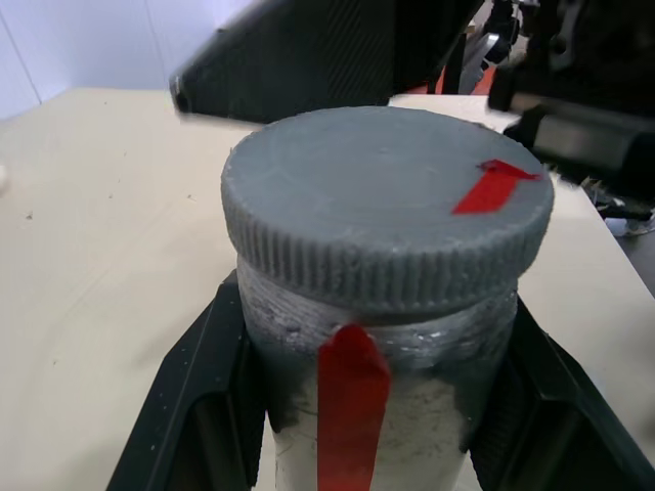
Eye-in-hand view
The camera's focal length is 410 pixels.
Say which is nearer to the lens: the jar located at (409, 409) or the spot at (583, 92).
jar located at (409, 409)

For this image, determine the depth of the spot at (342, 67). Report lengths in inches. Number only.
3.3

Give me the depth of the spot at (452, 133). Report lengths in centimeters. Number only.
7.3

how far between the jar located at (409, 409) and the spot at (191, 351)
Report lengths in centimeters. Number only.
3.4

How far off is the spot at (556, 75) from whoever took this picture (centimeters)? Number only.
8.9

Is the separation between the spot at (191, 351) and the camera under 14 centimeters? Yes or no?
yes

